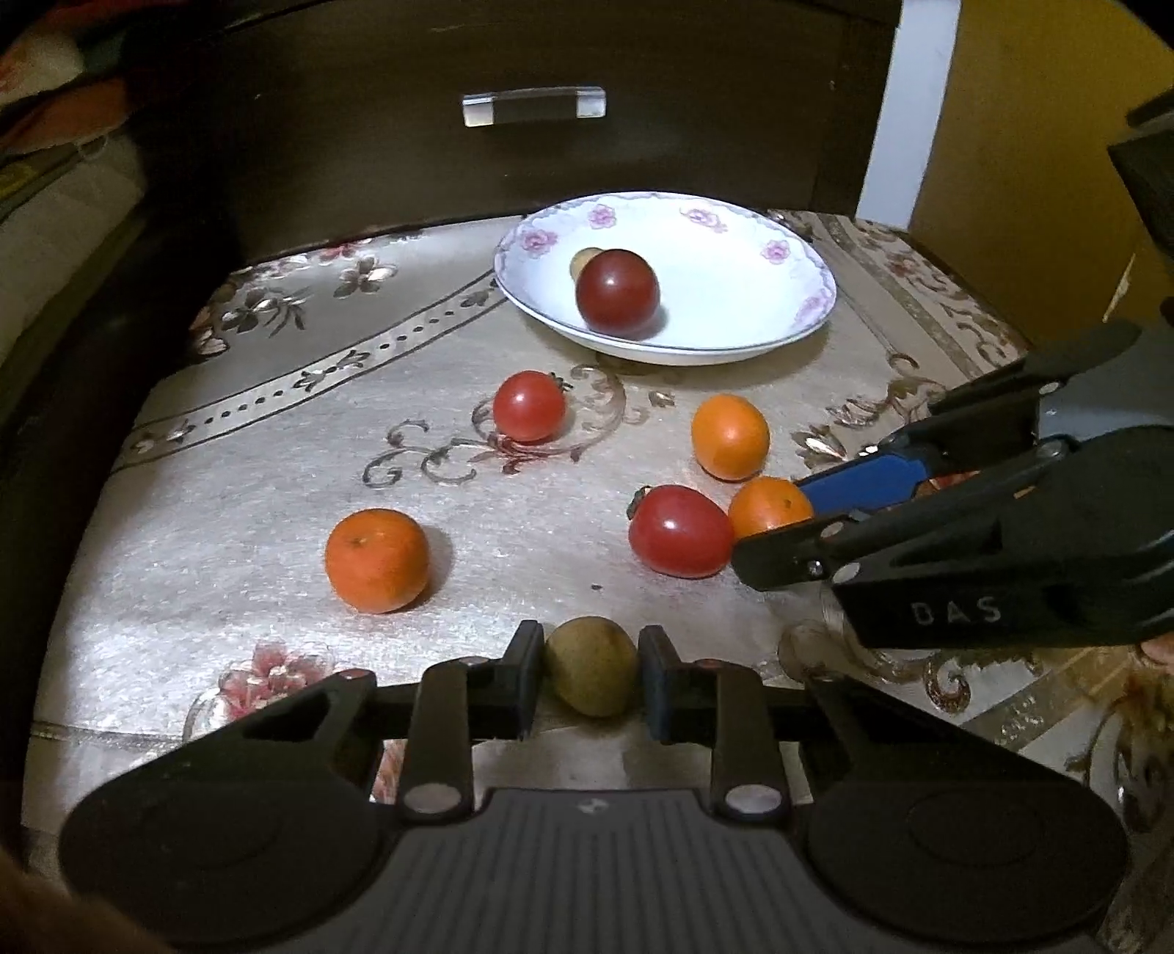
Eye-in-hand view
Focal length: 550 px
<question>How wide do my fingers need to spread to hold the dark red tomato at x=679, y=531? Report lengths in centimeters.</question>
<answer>3.4 cm</answer>
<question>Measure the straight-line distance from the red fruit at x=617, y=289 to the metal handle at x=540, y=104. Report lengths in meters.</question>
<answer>0.162 m</answer>
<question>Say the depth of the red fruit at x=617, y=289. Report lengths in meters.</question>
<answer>0.229 m</answer>
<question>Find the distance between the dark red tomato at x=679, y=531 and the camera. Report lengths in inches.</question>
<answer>6.6 in</answer>
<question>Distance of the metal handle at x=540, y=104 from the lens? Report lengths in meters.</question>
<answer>0.268 m</answer>
